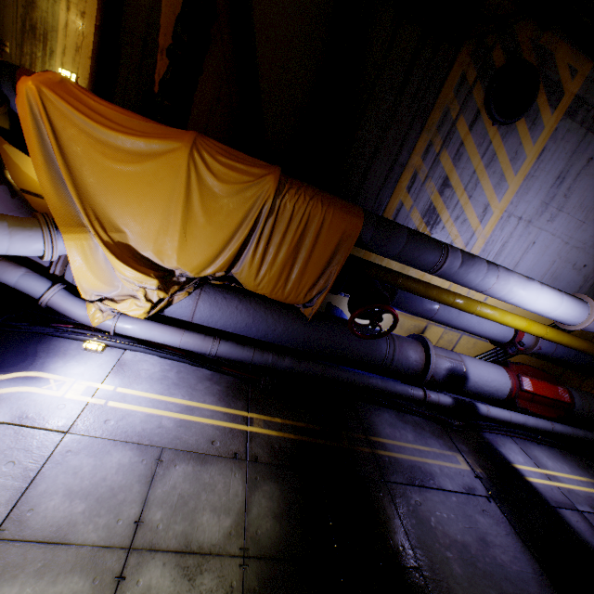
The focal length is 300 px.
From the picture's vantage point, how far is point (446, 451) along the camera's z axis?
3.98m

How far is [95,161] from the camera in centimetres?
304

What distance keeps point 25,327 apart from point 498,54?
277 inches

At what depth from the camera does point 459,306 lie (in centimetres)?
468

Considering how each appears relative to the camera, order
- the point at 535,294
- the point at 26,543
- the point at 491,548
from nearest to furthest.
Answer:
the point at 26,543 → the point at 491,548 → the point at 535,294

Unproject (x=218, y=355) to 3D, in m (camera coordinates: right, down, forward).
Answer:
(-1.00, 0.74, 3.78)

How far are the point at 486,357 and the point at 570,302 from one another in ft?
7.06

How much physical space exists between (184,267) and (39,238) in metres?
1.35

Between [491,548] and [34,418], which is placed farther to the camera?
[491,548]

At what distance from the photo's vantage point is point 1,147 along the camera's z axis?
13.2 feet

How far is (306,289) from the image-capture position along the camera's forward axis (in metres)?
4.11

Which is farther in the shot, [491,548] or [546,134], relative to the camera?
[546,134]

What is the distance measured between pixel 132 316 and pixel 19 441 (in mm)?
1517

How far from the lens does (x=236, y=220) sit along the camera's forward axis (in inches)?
139

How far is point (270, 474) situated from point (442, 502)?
1934 millimetres

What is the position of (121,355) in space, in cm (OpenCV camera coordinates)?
(-200, 66, 337)

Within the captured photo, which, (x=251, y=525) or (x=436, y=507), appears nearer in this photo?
(x=251, y=525)

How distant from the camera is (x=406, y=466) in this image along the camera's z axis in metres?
3.46

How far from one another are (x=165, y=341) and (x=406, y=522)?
10.4 ft

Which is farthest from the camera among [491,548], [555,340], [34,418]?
[555,340]

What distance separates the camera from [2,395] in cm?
247

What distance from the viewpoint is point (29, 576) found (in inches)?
64.4

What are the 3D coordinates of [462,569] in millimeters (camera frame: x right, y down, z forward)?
(1445, 2375, 2590)
